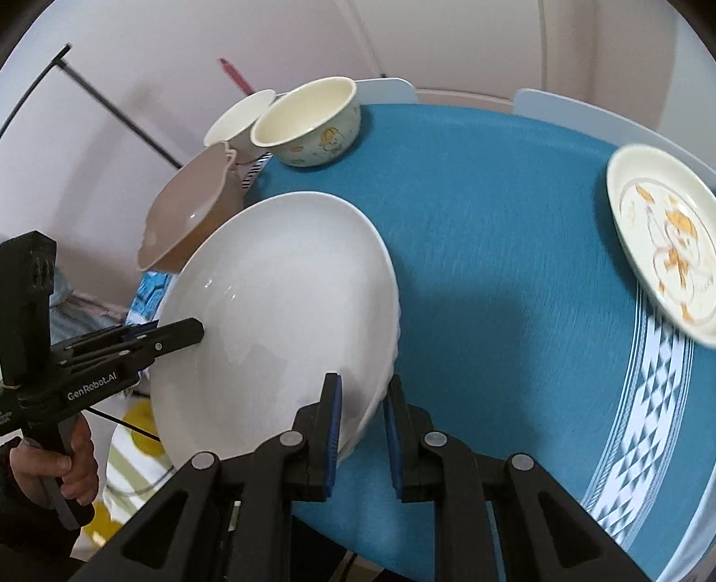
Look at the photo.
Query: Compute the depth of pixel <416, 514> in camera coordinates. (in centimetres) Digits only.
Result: 13.1
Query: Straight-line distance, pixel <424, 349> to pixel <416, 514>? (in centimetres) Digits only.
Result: 10.4
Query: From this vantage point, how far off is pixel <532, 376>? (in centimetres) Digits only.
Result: 13.7
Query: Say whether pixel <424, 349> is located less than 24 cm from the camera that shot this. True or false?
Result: True
